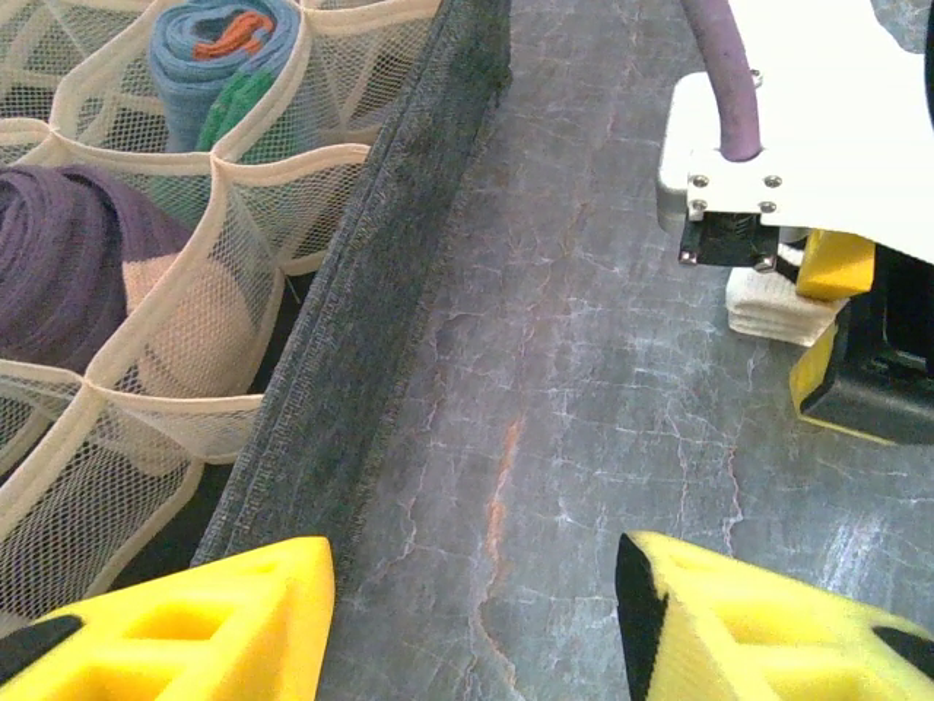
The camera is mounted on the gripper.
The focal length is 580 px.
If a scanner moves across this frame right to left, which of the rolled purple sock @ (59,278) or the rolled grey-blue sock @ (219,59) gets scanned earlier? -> The rolled grey-blue sock.
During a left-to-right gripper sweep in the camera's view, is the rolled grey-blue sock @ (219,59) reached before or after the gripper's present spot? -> Before.
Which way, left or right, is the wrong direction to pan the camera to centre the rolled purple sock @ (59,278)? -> Right.
